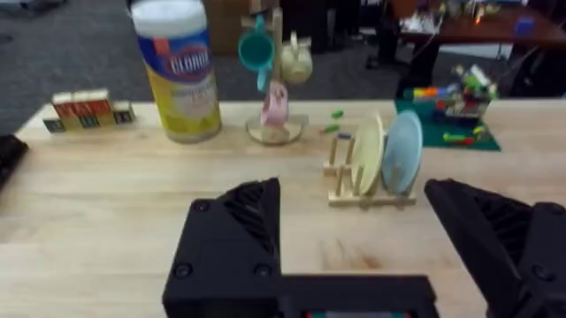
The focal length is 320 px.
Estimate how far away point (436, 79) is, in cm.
268.7
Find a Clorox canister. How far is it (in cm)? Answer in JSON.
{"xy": [170, 20], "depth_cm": 45.7}
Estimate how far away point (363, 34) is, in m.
3.47
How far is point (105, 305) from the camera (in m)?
0.36
